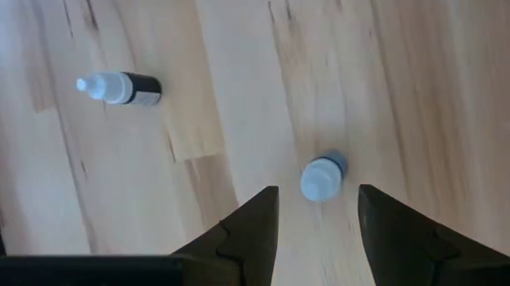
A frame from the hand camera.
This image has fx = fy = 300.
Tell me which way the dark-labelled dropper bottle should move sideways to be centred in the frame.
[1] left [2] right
2

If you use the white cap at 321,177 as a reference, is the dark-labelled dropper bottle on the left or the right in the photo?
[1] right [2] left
2

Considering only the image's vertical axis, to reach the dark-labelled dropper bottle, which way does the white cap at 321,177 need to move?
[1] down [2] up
2

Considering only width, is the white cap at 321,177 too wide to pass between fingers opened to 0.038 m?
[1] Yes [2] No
2

